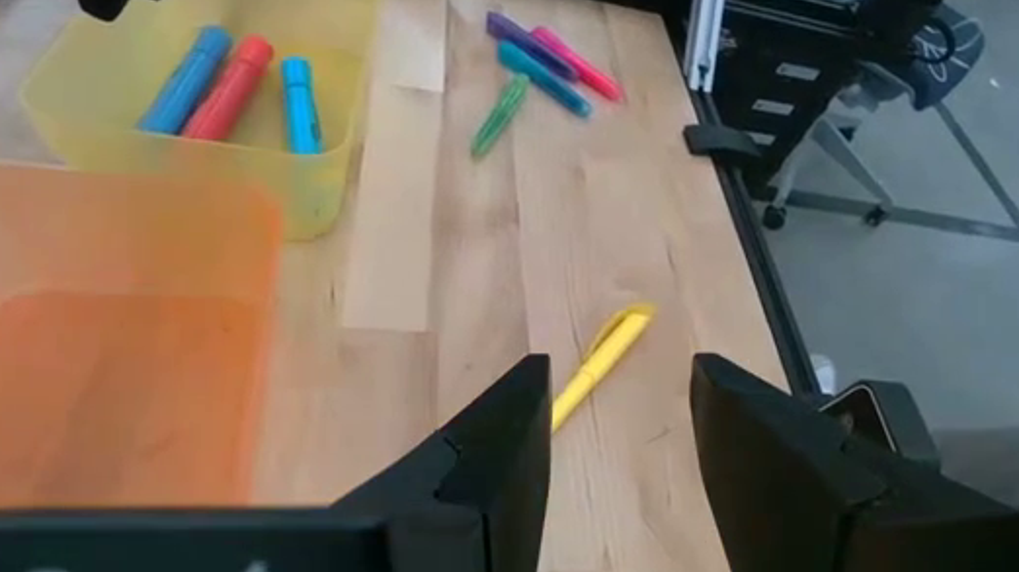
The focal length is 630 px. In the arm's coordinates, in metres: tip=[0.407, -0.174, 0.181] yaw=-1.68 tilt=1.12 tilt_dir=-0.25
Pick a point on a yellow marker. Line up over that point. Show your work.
Yellow marker: at (600, 358)
Spot straight below the gripper: below the picture
Gap right in the picture ≈ 0.053 m
Gap up in the picture ≈ 0.129 m
Picture right, in the arm's axes = (cos(yaw), sin(yaw)) = (cos(-1.68), sin(-1.68)) = (-0.109, -0.994)
Picture up, in the arm's axes = (-sin(yaw), cos(yaw)) = (0.994, -0.109)
Move = gap right × picture right + gap up × picture up = 0.053 × (-0.109, -0.994) + 0.129 × (0.994, -0.109) = (0.122, -0.067) m
New position = tip + move = (0.407, -0.174) + (0.122, -0.067) = (0.529, -0.241) m
Length of the move = √(0.122² + (-0.067)²) = 0.139 m
Already lined up (within 0.02 m)? 0.139 ≥ 0.02, so no
